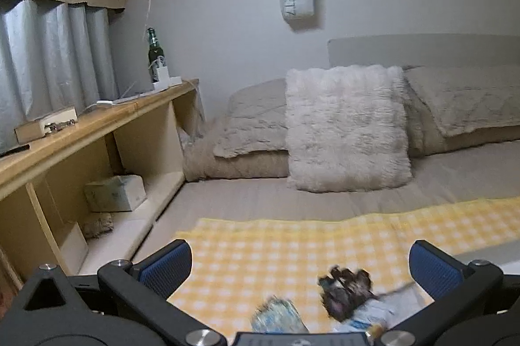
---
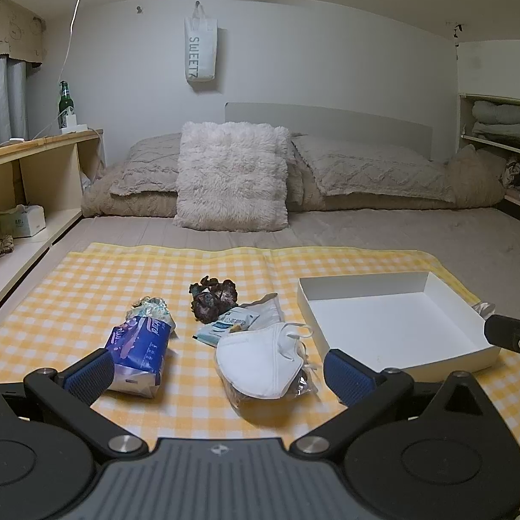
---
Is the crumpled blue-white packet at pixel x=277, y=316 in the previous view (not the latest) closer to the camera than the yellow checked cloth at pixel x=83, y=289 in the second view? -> yes
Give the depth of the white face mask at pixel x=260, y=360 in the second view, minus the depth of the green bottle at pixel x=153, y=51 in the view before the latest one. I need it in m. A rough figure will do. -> -0.82 metres
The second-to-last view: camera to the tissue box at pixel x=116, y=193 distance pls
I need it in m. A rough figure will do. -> 0.80 metres
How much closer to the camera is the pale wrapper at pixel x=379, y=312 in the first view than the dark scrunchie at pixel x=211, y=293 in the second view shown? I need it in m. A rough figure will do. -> 0.11 metres
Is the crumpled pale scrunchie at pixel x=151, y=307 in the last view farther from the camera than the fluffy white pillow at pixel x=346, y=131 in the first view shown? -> no
